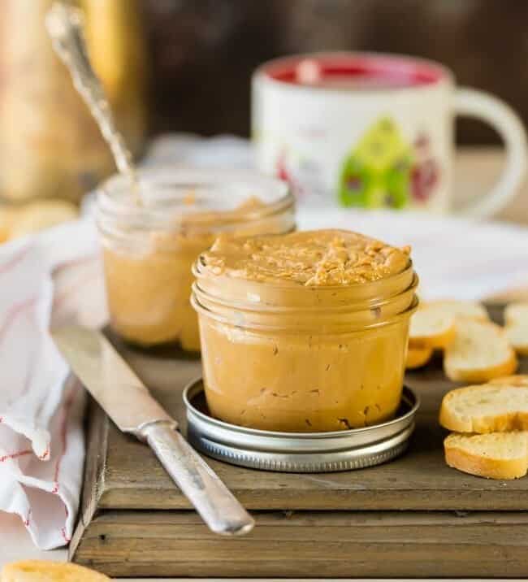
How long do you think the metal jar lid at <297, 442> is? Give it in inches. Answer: Around 2.7 in.
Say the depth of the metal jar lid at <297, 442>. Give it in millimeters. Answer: Around 593 mm.
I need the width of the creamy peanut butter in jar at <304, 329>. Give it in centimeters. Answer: Around 6.6 cm.
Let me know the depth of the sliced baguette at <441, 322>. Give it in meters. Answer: Around 0.709 m.
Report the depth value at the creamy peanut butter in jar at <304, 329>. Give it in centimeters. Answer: Around 58.8 cm.
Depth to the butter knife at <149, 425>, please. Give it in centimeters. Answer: Around 61.9 cm.
